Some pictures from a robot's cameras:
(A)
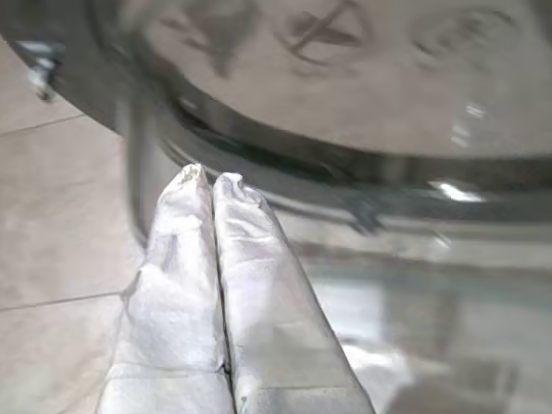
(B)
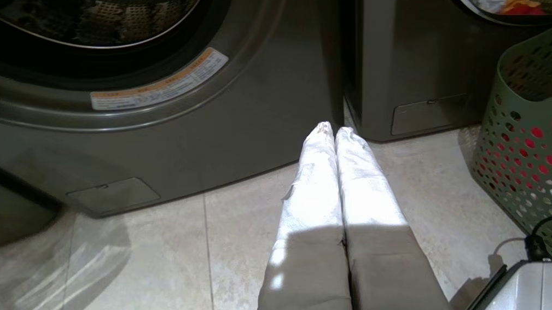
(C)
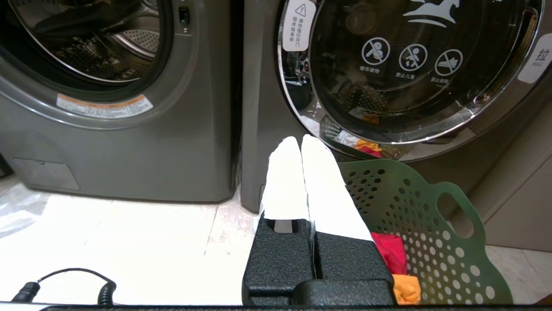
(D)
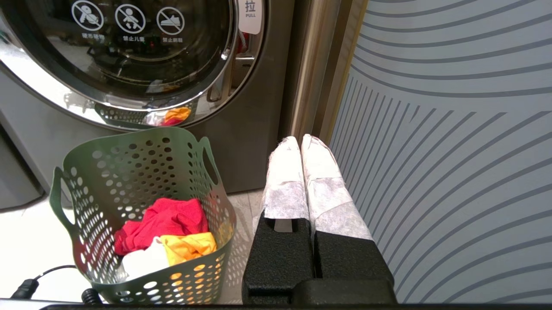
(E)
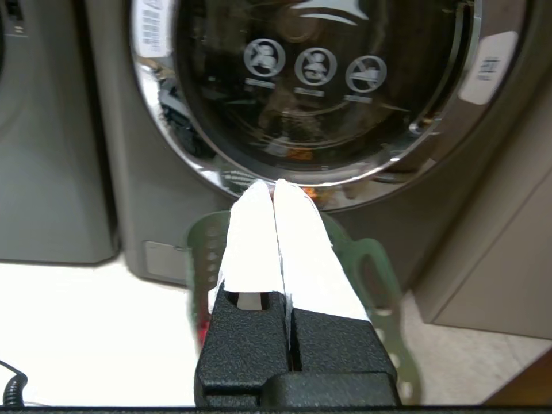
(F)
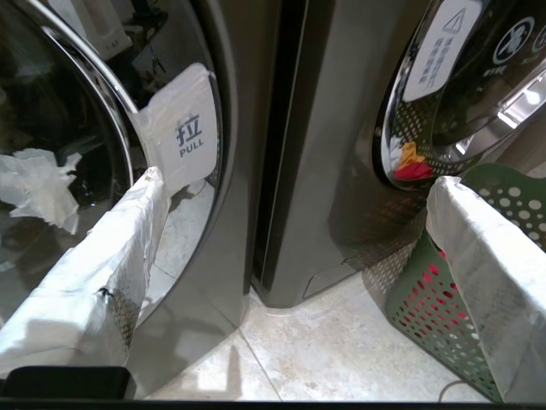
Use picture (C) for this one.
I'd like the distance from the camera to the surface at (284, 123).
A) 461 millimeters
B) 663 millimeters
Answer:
B)
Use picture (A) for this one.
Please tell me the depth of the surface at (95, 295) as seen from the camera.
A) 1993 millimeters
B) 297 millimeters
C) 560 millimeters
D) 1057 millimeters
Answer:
D)
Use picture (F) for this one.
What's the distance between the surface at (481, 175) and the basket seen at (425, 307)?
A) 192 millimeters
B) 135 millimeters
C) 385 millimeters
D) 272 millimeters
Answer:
D)
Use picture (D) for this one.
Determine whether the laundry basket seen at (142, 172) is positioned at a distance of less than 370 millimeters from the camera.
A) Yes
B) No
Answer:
B)
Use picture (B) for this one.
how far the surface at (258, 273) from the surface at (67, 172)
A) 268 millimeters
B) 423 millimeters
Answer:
B)
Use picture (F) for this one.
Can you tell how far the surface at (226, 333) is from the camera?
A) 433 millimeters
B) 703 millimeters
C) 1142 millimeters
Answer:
B)
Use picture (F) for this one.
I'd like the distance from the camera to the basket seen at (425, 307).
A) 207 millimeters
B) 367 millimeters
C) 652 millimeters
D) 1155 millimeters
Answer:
C)
